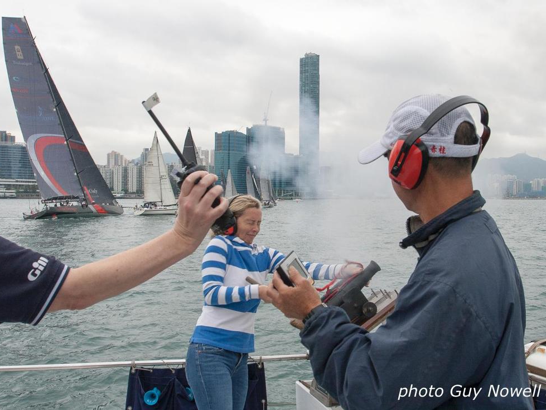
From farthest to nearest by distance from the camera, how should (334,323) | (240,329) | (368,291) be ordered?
(368,291) → (240,329) → (334,323)

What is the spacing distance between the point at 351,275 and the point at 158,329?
29.3ft

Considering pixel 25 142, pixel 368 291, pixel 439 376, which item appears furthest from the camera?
pixel 25 142

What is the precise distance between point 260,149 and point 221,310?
196 feet

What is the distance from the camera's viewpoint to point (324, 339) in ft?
4.95

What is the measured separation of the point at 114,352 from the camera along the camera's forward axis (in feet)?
29.7

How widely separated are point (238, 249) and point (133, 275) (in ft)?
4.44

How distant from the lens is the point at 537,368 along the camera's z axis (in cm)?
281

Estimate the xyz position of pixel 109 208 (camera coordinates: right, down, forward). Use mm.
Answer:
(-19975, 443, 52709)

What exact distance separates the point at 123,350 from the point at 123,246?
760 inches

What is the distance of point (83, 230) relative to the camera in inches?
1429

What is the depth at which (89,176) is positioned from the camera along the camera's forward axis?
49451 millimetres

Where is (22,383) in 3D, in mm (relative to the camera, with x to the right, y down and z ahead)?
(-4072, 2898, 7025)

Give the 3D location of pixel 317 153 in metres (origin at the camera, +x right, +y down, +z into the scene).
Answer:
(2.85, -3.30, 28.12)

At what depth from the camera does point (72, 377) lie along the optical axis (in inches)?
285

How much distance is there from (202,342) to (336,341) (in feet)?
4.71

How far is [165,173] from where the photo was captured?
188ft

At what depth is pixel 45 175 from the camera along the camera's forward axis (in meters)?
47.5

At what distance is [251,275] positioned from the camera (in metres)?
2.96

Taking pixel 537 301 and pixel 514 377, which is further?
pixel 537 301

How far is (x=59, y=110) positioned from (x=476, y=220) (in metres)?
52.6

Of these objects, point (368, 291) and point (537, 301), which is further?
point (537, 301)
